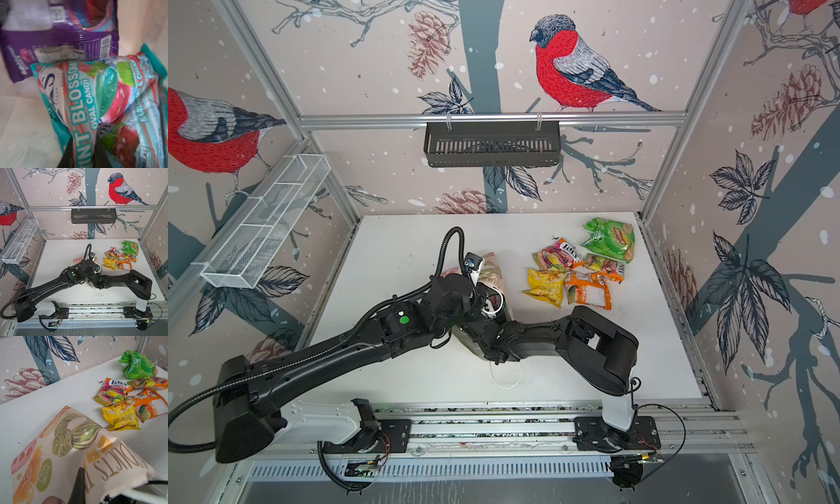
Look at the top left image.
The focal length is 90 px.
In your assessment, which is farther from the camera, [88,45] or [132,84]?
[88,45]

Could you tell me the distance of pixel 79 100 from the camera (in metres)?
0.07

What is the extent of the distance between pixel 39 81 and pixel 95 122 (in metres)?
0.07

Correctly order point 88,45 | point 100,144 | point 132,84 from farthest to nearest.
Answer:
point 88,45
point 132,84
point 100,144

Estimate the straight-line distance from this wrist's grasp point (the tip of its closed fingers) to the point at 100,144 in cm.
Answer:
3.3

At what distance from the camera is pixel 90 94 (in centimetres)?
7.9

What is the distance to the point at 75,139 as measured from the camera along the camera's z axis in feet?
0.22

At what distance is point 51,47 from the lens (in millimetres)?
114

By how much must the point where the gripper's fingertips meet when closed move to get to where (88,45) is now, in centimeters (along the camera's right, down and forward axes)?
(0.5, -9.2, 1.8)

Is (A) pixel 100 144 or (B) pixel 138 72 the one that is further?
(B) pixel 138 72

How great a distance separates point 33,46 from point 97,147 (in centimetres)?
11.9

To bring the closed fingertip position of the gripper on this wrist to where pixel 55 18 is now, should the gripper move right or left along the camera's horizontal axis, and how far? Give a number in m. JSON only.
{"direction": "left", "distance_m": 0.029}

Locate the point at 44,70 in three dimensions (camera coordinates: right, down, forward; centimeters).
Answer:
(-4.1, -1.3, 9.8)

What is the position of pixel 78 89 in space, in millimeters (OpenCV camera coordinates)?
(-4, 4, 79)

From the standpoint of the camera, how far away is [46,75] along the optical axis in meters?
0.09

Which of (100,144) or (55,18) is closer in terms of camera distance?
(100,144)

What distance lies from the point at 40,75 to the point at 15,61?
0.06 metres

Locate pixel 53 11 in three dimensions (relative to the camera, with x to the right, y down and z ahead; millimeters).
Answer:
(-31, -70, 95)

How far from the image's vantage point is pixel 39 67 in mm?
102

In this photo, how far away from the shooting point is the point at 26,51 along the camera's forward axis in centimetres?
11.7

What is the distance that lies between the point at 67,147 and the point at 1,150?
11.5cm

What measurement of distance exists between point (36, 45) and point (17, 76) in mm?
61

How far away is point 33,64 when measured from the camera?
0.355ft

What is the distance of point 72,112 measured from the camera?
0.07 meters

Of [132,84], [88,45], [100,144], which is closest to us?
[100,144]

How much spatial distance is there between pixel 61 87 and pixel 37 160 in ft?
0.33
